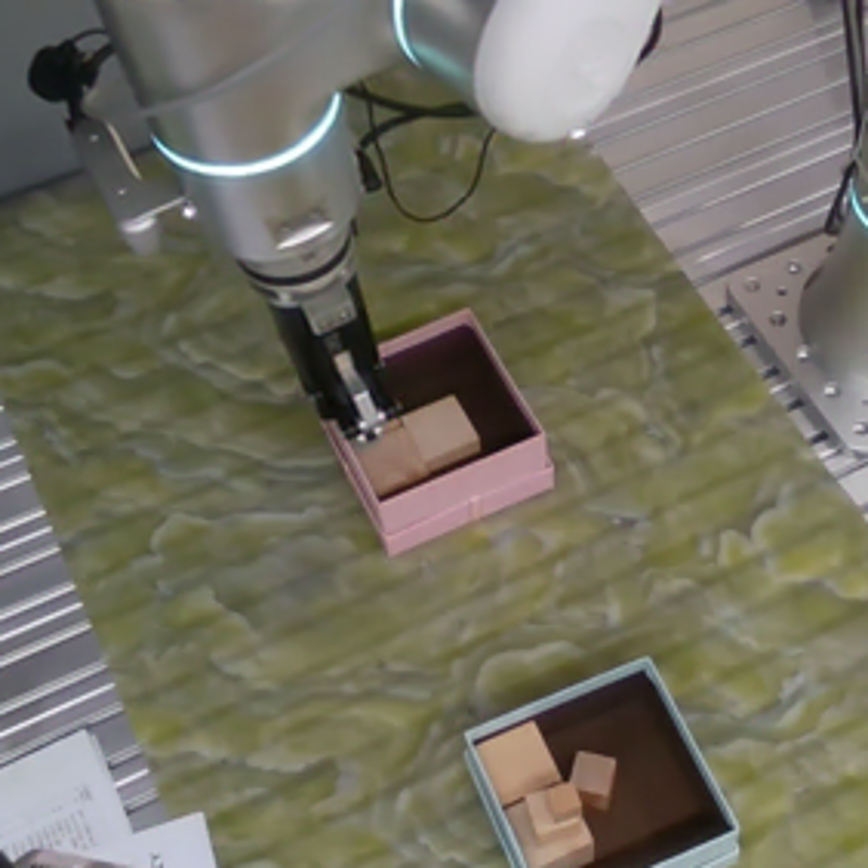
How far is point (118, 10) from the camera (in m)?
0.645
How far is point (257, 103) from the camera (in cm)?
69.1
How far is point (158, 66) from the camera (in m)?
0.668
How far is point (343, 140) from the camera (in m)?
0.766
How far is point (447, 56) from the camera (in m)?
0.669
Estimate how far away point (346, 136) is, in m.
0.768
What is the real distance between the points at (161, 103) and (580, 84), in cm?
20.6
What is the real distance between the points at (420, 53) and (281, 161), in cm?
9.7
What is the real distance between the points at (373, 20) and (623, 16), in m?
0.121
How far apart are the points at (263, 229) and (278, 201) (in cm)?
2.3
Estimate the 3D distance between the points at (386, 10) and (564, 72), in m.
0.095
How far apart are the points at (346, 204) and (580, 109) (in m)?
0.167
